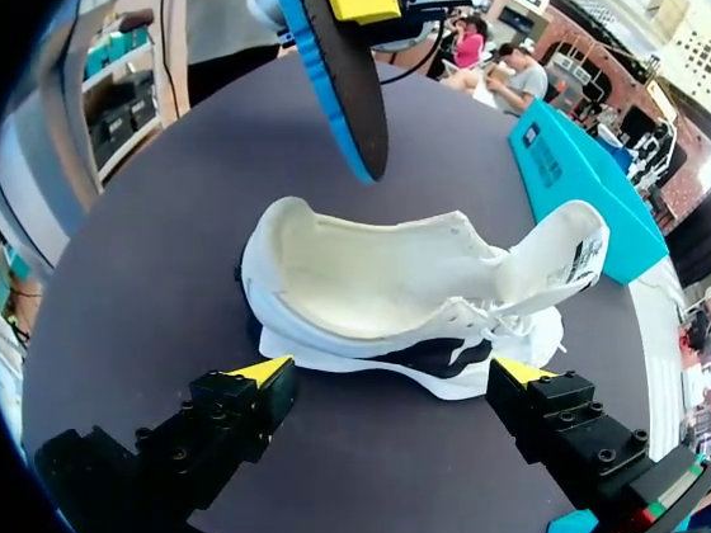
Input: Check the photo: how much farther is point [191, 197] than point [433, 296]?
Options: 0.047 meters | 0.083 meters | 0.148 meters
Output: 0.083 meters
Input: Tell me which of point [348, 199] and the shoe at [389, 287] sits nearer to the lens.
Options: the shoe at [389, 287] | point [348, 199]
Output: the shoe at [389, 287]
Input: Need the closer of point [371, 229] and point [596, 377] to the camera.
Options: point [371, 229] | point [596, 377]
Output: point [371, 229]
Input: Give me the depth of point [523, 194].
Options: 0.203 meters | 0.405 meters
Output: 0.405 meters
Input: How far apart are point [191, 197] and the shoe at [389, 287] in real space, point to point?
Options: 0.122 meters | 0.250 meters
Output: 0.250 meters
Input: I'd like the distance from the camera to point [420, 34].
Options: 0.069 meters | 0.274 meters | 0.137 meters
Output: 0.137 meters
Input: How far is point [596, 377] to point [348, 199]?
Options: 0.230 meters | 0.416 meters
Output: 0.416 meters
